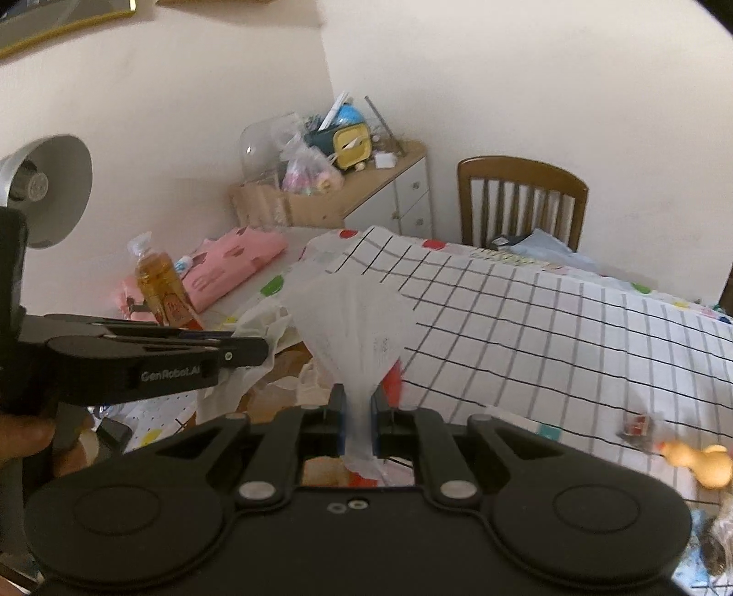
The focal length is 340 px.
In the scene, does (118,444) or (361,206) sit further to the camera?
(361,206)

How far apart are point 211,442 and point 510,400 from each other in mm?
335

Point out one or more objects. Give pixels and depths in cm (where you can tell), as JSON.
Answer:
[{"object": "cloth", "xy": [266, 326]}, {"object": "tray", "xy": [275, 385]}, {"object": "small wrapper", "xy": [635, 424], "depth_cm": 24.7}, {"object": "yellow duck toy", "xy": [697, 461]}, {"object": "thin translucent white tissue", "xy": [353, 321], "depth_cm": 15.7}]

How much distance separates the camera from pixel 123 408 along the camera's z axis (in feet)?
1.34

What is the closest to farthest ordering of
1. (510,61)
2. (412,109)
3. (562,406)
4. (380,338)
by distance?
(380,338), (562,406), (510,61), (412,109)

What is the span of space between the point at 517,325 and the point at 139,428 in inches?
20.90

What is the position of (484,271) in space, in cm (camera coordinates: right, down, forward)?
(19.8, -6.7, 52.1)

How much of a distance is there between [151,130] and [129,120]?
68 mm

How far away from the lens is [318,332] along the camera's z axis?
157 millimetres

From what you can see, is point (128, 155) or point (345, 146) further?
point (345, 146)

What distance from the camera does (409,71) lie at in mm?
952

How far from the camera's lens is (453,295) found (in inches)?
19.19

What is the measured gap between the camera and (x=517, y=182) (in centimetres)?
95.6

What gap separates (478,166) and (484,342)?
0.81 metres

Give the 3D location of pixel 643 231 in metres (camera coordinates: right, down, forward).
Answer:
(0.980, -0.285, 0.856)

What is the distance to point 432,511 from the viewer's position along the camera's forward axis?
2.05 inches

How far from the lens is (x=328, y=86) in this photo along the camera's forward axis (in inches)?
42.74

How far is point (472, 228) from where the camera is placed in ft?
3.84
